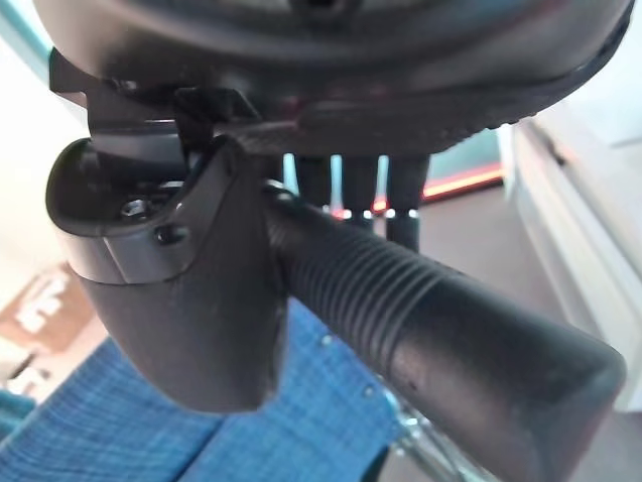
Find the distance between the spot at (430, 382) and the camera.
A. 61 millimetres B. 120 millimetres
A.
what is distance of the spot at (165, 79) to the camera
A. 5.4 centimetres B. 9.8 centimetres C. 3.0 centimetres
A.
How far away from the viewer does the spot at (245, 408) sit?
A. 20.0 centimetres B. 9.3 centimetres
B.
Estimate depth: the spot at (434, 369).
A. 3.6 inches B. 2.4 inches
B.
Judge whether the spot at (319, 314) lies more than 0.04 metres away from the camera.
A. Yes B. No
A.
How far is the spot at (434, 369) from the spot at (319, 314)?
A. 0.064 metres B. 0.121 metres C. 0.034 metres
C.
